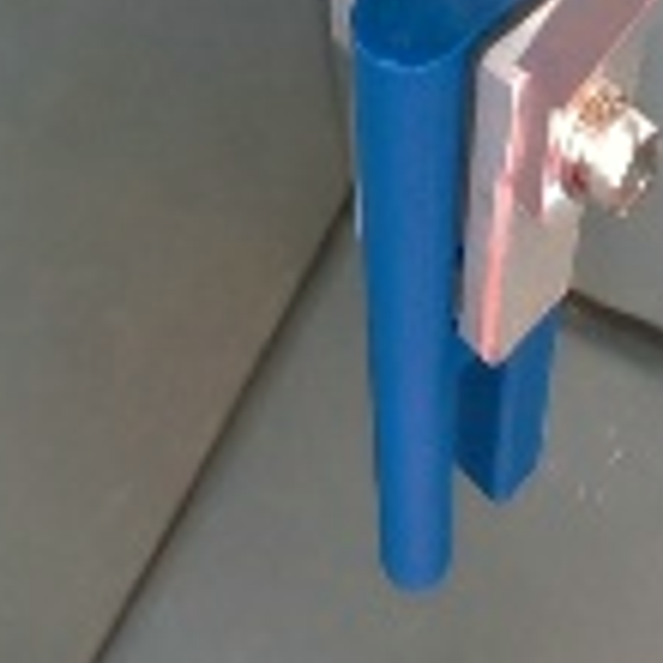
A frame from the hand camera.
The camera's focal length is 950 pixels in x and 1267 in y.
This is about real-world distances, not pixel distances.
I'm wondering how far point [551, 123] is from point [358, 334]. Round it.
10 inches
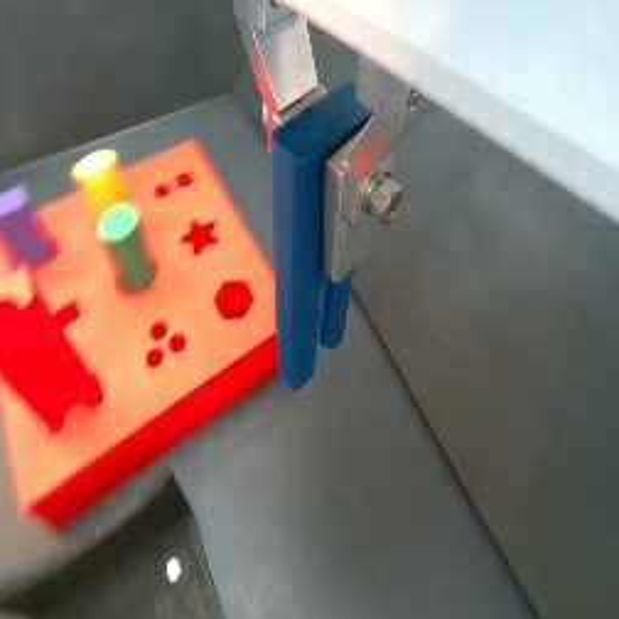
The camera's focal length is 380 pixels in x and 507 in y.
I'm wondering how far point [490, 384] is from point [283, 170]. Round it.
10 inches
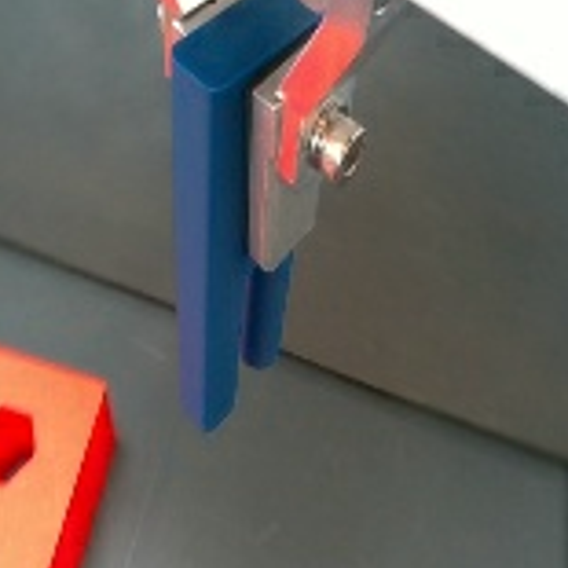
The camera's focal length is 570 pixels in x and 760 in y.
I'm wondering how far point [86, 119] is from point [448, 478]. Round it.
12 inches
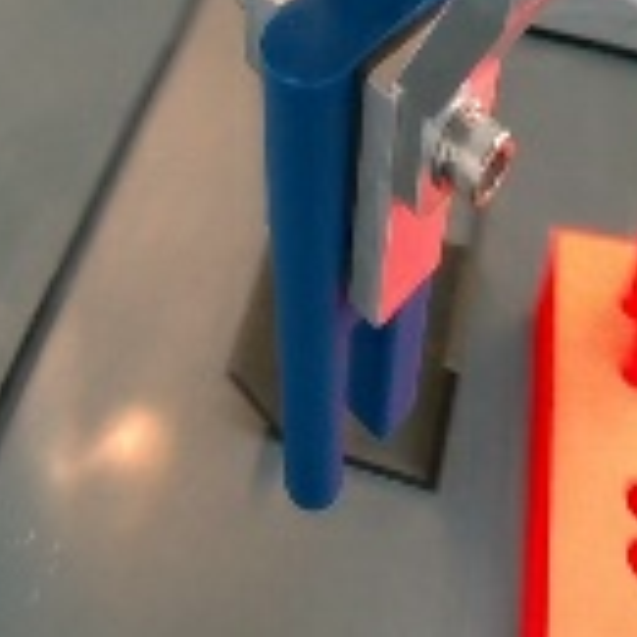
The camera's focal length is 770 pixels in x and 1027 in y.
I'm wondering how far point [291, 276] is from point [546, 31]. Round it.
18 inches
